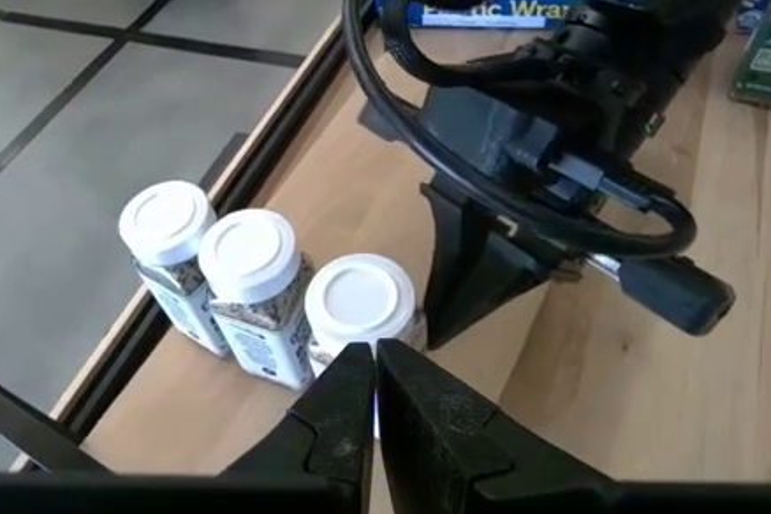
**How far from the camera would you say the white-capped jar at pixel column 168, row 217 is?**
The white-capped jar at pixel column 168, row 217 appears at a camera distance of 27.1 centimeters.

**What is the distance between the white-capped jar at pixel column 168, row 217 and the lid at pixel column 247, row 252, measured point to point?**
The lid at pixel column 247, row 252 lies at a distance from the white-capped jar at pixel column 168, row 217 of about 4.8 centimeters.

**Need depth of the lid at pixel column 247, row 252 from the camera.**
From where the picture was taken, the lid at pixel column 247, row 252 is about 25.2 centimeters away.

